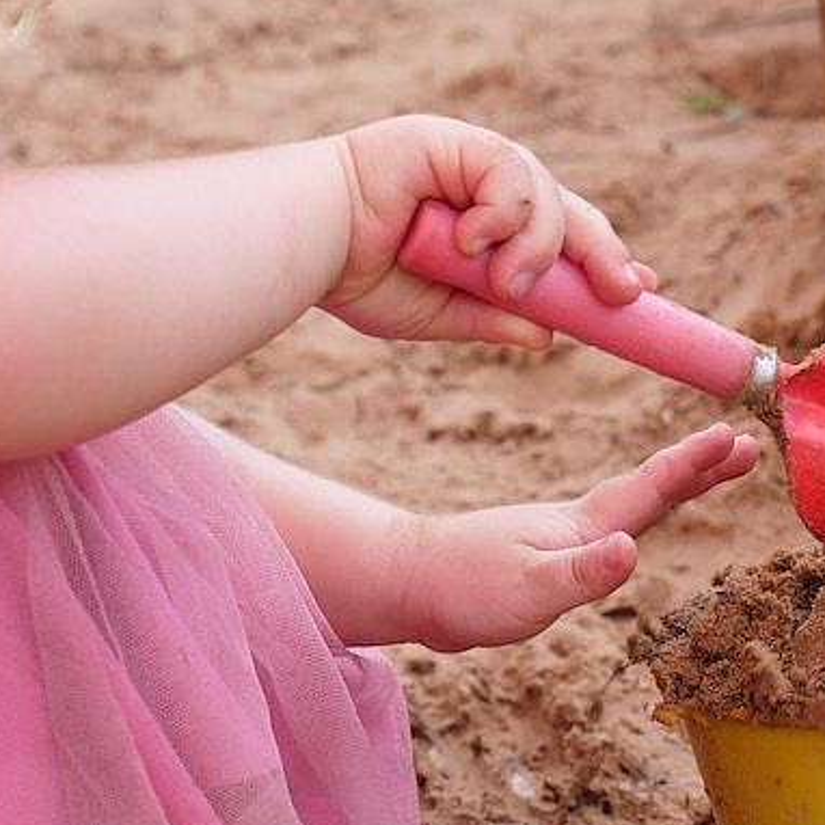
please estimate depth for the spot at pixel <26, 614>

89 cm

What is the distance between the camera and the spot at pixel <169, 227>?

85 cm

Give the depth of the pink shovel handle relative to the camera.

94 cm

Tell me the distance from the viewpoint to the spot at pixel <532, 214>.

92 cm

